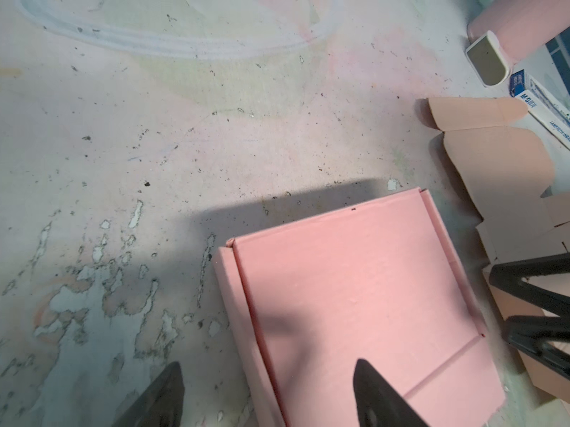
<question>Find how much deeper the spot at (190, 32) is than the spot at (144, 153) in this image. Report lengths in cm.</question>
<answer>4.5</answer>
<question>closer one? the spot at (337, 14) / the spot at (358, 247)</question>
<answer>spot at (358, 247)</answer>
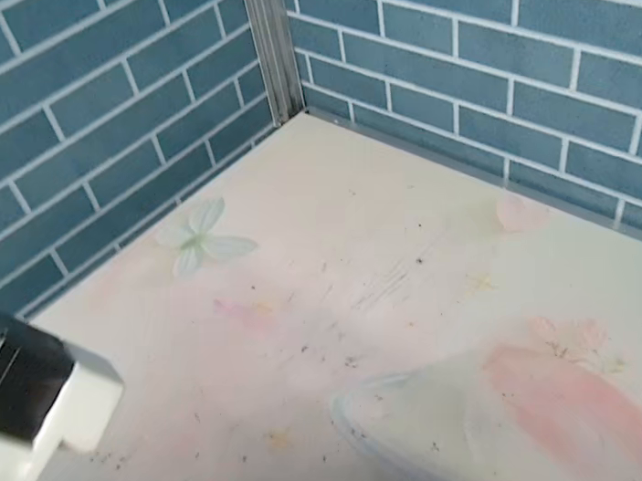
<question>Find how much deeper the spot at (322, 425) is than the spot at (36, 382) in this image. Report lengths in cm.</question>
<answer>25.4</answer>
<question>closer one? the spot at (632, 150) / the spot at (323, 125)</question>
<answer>spot at (632, 150)</answer>
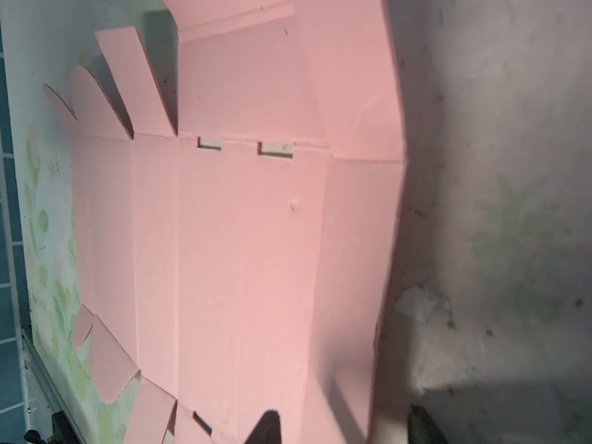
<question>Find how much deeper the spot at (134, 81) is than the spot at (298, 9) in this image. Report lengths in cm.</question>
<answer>8.3</answer>
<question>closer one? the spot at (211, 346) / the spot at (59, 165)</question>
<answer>spot at (211, 346)</answer>
